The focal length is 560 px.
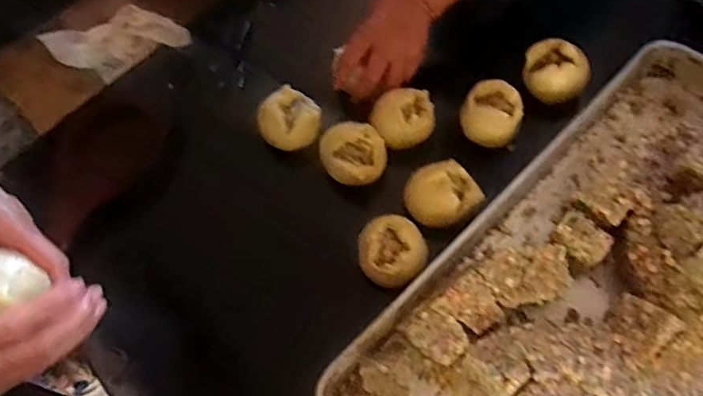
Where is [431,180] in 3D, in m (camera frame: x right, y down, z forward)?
(0.089, -0.020, 0.621)

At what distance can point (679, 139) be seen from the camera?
2.019 ft

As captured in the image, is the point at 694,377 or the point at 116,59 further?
the point at 116,59

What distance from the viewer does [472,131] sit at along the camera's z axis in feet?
2.22

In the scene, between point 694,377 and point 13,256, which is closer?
point 13,256

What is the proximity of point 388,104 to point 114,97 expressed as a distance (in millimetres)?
383

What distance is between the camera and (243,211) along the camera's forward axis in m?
0.85

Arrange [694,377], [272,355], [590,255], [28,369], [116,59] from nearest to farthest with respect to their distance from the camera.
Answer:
[28,369]
[694,377]
[590,255]
[116,59]
[272,355]

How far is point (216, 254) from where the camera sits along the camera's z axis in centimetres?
84.2

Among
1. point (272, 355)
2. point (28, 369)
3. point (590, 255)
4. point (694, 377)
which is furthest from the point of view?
point (272, 355)

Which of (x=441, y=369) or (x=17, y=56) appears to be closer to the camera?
(x=441, y=369)

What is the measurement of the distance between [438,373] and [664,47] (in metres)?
0.49

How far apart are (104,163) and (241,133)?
18.7cm

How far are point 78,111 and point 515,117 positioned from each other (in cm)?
57.8

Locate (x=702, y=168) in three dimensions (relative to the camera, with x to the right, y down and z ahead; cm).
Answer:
(34.7, -2.9, 55.1)

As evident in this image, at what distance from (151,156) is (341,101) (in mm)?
262

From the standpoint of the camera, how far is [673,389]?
51.1 cm

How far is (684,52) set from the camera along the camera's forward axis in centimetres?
70.0

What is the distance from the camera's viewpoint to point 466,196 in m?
0.63

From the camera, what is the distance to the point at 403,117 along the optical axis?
66.8 cm

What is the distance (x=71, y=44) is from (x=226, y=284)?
16.29 inches

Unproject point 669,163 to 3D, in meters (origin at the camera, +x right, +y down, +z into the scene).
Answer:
(0.343, -0.037, 0.602)

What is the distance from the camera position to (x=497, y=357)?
53.6 centimetres
